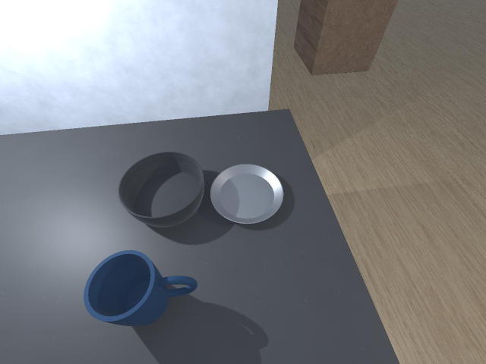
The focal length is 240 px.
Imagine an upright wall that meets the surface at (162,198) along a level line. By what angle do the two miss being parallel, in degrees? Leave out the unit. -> 90
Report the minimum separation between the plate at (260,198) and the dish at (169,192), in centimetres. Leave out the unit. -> 1.2
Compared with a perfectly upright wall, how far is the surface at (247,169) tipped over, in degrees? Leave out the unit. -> 53
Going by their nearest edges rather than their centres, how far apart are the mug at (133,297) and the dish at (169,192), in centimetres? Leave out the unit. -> 6.8
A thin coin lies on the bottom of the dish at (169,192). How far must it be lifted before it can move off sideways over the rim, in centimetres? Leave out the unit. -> 4.7
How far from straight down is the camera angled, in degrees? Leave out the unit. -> 38
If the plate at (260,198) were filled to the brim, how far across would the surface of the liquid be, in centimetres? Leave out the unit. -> 13.2
